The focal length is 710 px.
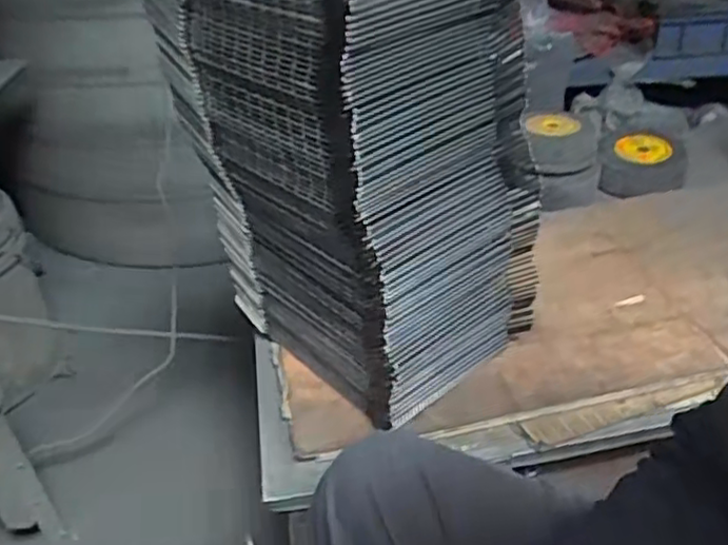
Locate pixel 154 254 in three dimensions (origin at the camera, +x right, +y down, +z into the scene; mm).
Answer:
(-520, -45, 1788)

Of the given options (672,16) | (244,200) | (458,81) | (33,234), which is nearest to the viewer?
(458,81)

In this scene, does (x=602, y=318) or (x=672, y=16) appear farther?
(x=672, y=16)

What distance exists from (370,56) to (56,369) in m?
1.208

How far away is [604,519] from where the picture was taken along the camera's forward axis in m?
0.434

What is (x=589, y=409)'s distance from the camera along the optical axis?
29.44 inches

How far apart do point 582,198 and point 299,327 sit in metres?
0.518

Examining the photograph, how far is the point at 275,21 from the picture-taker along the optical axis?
0.574 meters

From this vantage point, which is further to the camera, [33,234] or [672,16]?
[672,16]

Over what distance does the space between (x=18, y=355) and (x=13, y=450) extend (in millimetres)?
392

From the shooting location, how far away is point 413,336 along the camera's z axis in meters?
0.696

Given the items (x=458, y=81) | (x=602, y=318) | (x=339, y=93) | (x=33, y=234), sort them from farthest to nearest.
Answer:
(x=33, y=234)
(x=602, y=318)
(x=458, y=81)
(x=339, y=93)

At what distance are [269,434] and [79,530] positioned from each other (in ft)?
2.152

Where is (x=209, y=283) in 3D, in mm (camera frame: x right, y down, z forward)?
(-404, 27, 1877)

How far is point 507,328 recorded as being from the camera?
80.7cm

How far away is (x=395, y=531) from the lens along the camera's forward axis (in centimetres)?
56.5

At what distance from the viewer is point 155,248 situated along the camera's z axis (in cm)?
177.2

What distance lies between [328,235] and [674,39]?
2137mm

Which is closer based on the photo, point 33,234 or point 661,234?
point 661,234

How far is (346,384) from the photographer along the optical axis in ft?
2.484

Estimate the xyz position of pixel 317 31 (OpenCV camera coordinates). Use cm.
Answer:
(-3.5, -18.4, 53.6)

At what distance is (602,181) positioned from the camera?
1.103m

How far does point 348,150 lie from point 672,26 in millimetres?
2208
